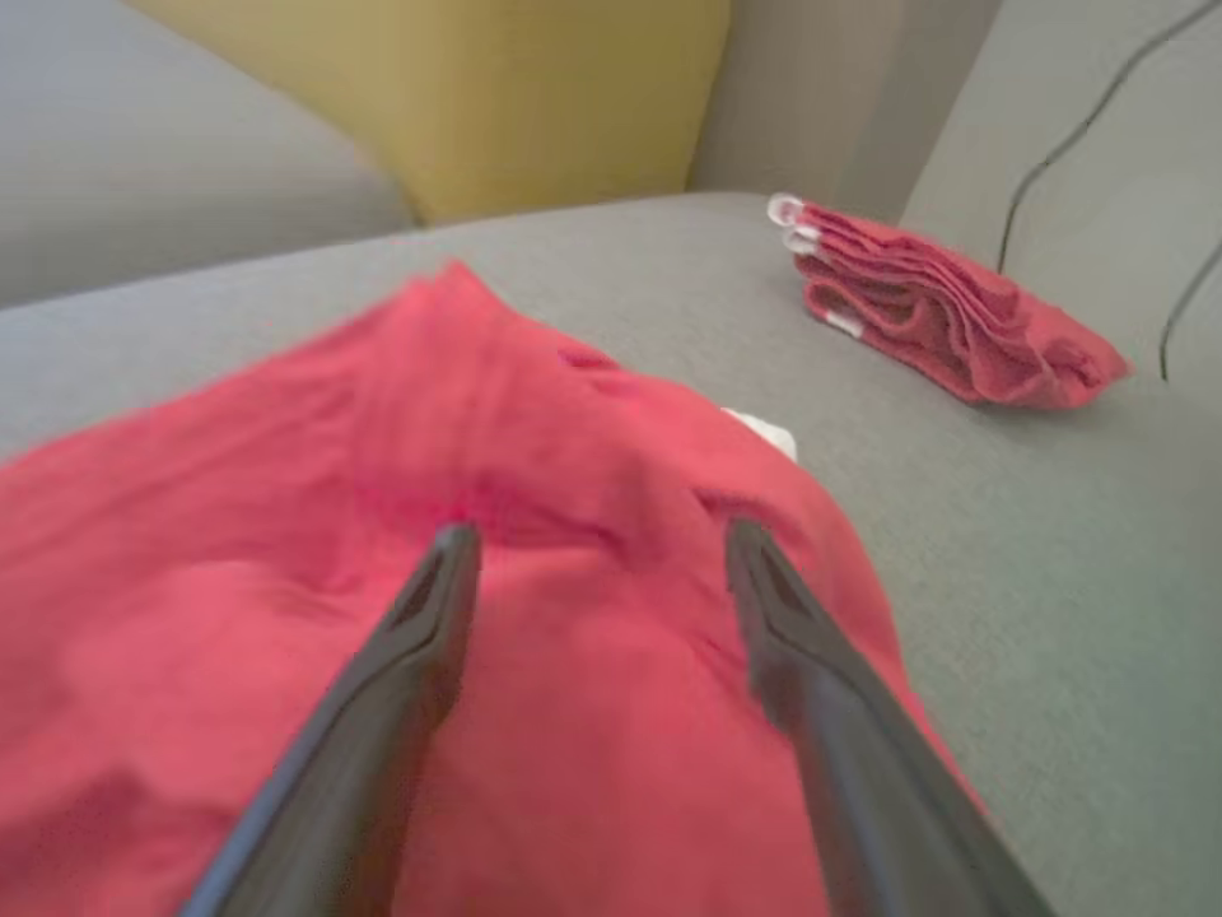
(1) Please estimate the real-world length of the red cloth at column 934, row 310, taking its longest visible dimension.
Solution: Approx. 164 mm
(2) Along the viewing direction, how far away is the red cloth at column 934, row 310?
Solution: Approx. 302 mm
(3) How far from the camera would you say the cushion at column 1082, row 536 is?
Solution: Approx. 260 mm
